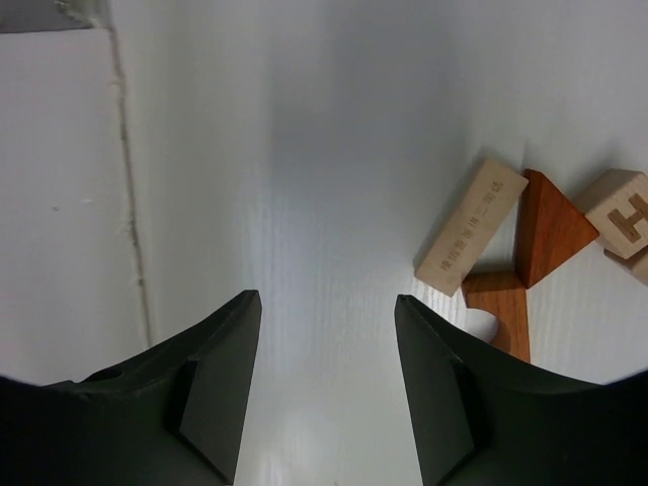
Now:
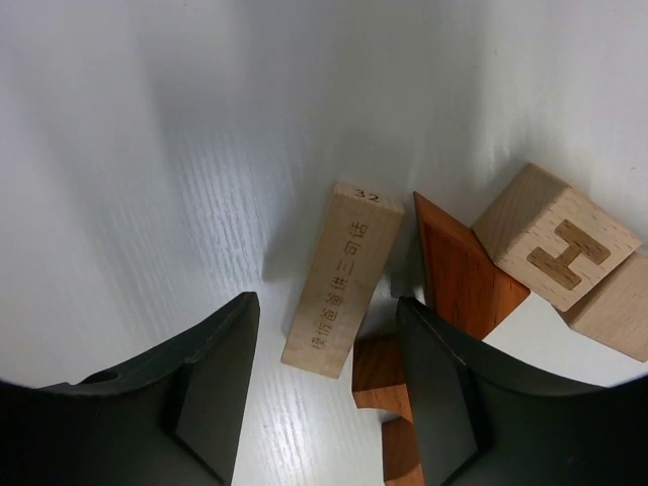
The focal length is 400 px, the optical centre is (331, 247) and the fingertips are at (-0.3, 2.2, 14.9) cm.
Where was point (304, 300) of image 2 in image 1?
[444, 231]
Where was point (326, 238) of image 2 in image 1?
[473, 189]
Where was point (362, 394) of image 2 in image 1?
[473, 296]
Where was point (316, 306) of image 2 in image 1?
[452, 236]
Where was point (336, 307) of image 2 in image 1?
[467, 239]
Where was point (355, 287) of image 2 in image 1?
[484, 226]
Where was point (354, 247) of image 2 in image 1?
[491, 197]
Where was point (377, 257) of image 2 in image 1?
[504, 207]
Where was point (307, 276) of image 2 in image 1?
[451, 214]
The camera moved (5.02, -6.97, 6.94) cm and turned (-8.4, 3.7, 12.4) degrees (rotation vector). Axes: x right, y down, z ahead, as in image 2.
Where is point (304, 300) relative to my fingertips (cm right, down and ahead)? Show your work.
Match in image 1: (444, 231)
Lens distortion: small
Without the rotation = (444, 231) rotated by (8.4, -3.7, -12.4) degrees = (406, 151)
Disparity in y = 151 - 300 = -149 px
Pixels from centre = 151 - 247 = -96 px
Depth = (focal length * move down - pixels from centre * move ahead) / disparity = (400 * (-6.97) - (-96) * 6.94) / (-149) = (-2788 - (-666.24)) / (-149) = -2121.76 / (-149) = 14.2 cm
Right of the camera = (x - centre x) * depth / focal length = (304 - 331) * 14.2 / 400 = -1.0 cm
Down from the camera = (y - centre y) * depth / focal length = (300 - 247) * 14.2 / 400 = 1.9 cm
Offset = (right, down, depth) - fingertips = (-1.0, 1.9, 14.2) - (-0.3, 2.2, 14.9) = (-0.7, -0.3, -0.7) cm
If I closed now, would that point be between the fingertips? yes
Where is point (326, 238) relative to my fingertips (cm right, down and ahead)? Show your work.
Match in image 1: (473, 189)
Lens distortion: small
Without the rotation = (473, 189) rotated by (8.4, -3.7, -12.4) degrees = (427, 102)
Disparity in y = 102 - 238 = -136 px
Pixels from centre = 102 - 247 = -145 px
Depth = (focal length * move down - pixels from centre * move ahead) / disparity = (400 * (-6.97) - (-145) * 6.94) / (-136) = (-2788 - (-1006.3)) / (-136) = -1781.7 / (-136) = 13.1 cm
Right of the camera = (x - centre x) * depth / focal length = (326 - 331) * 13.1 / 400 = -0.2 cm
Down from the camera = (y - centre y) * depth / focal length = (238 - 247) * 13.1 / 400 = -0.3 cm
Offset = (right, down, depth) - fingertips = (-0.2, -0.3, 13.1) - (-0.3, 2.2, 14.9) = (0.1, -2.5, -1.8) cm
If I closed now, would that point be between the fingertips? no
